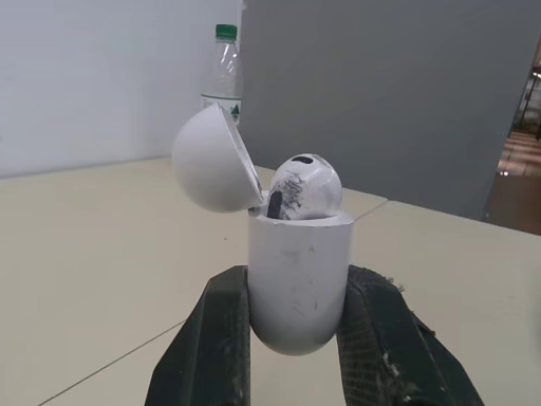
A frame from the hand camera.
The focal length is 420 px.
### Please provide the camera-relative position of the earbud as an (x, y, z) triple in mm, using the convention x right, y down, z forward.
(9, -10, 75)

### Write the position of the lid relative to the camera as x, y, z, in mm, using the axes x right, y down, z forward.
(-8, -13, 73)

